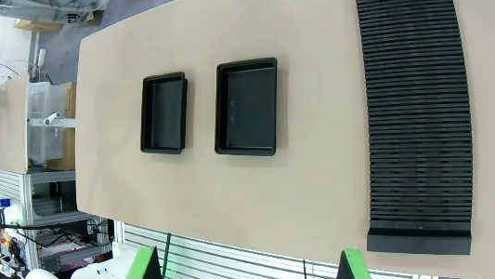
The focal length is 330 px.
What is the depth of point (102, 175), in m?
0.95
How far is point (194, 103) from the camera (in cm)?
75.3
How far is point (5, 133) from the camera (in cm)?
176.9
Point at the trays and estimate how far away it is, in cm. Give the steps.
Pixel: (163, 112)
Endpoints: (162, 152), (165, 74)
Size in the image = √((165 − 162)² + (152 − 74)²) = 78 px
Physical size ≈ 19.0 cm
Distance = focal length × physical size / size in the image = 330 × 19.0 / 78 = 80.4 cm
